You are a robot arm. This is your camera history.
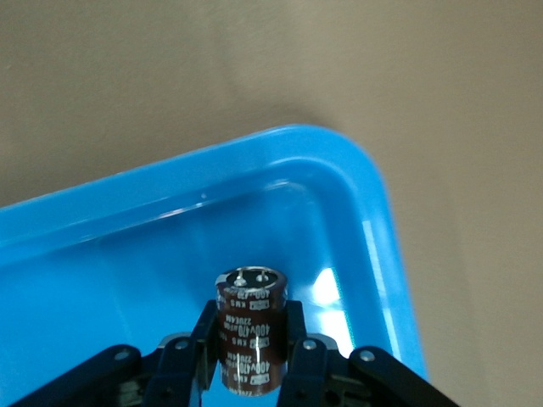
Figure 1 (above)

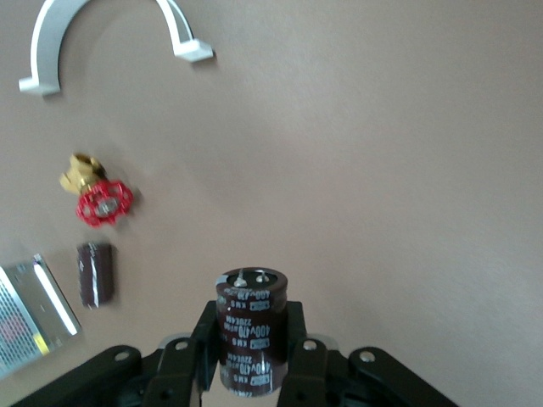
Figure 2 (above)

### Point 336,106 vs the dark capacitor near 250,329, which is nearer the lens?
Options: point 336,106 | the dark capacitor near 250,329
the dark capacitor near 250,329

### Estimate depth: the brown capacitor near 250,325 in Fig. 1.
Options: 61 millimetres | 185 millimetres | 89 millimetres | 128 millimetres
128 millimetres

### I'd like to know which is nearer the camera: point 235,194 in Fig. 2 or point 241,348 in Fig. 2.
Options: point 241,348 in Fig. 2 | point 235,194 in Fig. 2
point 241,348 in Fig. 2

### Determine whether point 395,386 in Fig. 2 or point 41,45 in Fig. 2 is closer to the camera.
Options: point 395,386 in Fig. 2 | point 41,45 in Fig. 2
point 395,386 in Fig. 2

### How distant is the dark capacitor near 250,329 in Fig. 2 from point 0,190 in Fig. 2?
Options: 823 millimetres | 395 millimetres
395 millimetres

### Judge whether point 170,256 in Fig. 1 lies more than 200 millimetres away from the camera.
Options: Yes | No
No

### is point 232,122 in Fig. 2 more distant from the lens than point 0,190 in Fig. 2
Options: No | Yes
No

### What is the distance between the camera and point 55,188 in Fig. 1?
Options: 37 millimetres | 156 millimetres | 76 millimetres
156 millimetres

